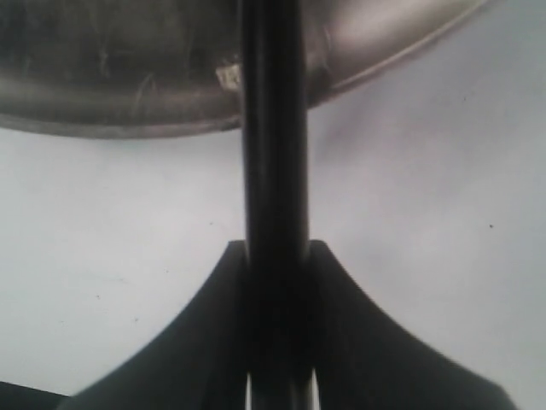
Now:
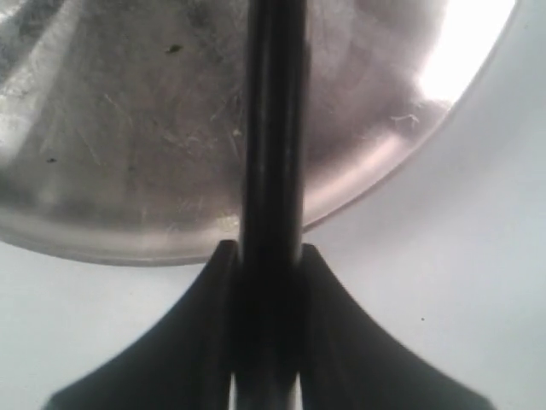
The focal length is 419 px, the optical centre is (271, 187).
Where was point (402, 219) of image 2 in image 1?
[494, 87]
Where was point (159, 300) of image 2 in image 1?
[141, 174]
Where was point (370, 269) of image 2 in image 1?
[431, 154]
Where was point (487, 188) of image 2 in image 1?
out of view
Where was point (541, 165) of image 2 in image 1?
out of view
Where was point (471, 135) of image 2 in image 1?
out of view
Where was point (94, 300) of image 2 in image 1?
[52, 167]
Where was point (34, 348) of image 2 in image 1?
out of view
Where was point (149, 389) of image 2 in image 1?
on the gripper
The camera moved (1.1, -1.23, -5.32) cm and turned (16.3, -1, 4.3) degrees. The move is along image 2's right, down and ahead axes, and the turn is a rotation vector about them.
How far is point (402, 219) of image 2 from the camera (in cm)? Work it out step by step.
Match in image 1: (494, 87)
Lens distortion: small
Corrected for the turn = (494, 87) rotated by (-16.3, 1, -4.3) degrees = (493, 191)
Disparity in x = 493 − 402 = 91 px
Pixels from centre = 493 − 271 = 222 px
Depth = (focal length × move right − pixels from centre × move ahead) / disparity = (419 × 1.1 − 222 × (-5.32)) / 91 = (460.9 − (-1181.04)) / 91 = 1641.94 / 91 = 18.0 cm
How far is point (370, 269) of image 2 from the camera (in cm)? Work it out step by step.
Match in image 1: (431, 154)
Lens distortion: small
Corrected for the turn = (431, 154) rotated by (-16.3, 1, -4.3) degrees = (443, 262)
Disparity in x = 443 − 370 = 73 px
Pixels from centre = 443 − 271 = 172 px
Depth = (focal length × move right − pixels from centre × move ahead) / disparity = (419 × 1.1 − 172 × (-5.32)) / 73 = (460.9 − (-915.04)) / 73 = 1375.94 / 73 = 18.8 cm
